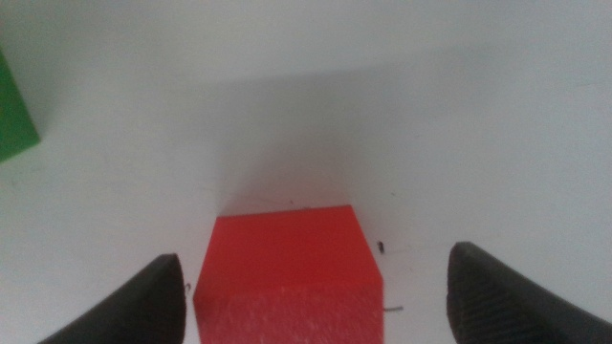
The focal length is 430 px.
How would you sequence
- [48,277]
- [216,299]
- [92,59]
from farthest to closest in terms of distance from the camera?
[48,277]
[92,59]
[216,299]

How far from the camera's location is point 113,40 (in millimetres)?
130

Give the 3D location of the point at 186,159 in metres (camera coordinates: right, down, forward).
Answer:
(-0.041, -0.005, 0.143)

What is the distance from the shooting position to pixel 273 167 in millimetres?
147

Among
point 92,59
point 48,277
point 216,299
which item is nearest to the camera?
point 216,299

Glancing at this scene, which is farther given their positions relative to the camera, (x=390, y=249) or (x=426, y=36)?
(x=390, y=249)

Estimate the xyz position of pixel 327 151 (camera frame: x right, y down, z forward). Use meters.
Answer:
(0.006, -0.008, 0.147)

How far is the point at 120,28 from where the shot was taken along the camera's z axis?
12.9 cm

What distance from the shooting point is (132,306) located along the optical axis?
0.291ft

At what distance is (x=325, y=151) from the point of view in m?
0.15

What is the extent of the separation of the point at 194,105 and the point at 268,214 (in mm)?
45

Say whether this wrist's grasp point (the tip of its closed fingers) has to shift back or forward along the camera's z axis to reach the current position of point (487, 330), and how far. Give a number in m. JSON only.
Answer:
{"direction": "back", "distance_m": 0.022}

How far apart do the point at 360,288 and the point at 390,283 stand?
58 mm

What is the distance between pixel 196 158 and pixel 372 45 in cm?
6.8

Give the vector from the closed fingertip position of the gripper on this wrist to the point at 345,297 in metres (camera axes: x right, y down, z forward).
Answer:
(0.005, 0.003, -0.008)

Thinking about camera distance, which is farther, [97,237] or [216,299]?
[97,237]

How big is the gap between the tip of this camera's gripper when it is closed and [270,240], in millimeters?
23

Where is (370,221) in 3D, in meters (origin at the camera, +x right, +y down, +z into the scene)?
(0.022, 0.017, 0.156)

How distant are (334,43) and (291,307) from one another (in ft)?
0.26

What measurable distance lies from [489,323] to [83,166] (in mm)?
127

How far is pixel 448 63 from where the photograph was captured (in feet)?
0.46

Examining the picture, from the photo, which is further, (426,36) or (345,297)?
(426,36)

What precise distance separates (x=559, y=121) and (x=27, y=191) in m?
0.18

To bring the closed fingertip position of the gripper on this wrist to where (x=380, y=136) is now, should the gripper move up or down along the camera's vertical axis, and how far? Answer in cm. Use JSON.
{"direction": "up", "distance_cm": 4.1}

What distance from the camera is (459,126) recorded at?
148 mm

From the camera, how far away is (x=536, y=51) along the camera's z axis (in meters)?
0.14

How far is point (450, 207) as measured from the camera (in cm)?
15.7
